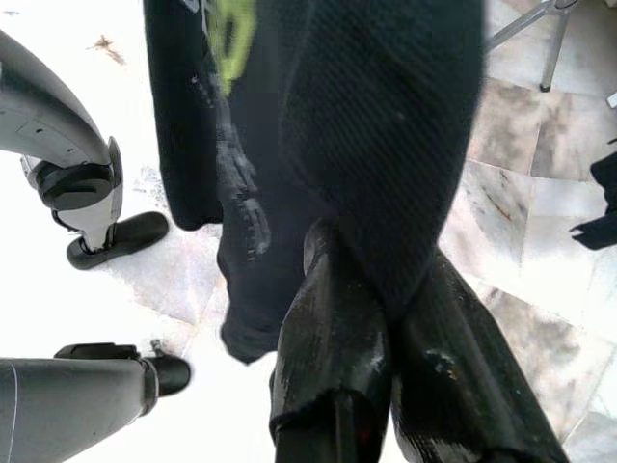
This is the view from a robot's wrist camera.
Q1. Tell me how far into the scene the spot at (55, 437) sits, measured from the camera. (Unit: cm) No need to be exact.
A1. It's roughly 25 cm from the lens.

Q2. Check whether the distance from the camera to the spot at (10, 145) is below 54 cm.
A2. Yes

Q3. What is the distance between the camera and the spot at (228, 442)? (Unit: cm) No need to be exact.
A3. 69 cm from the camera.

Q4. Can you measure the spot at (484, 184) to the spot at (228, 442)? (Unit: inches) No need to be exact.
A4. It's about 32 in.

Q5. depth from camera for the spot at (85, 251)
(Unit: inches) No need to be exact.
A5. Around 28 in.

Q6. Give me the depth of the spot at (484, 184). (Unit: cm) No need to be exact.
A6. Around 97 cm.

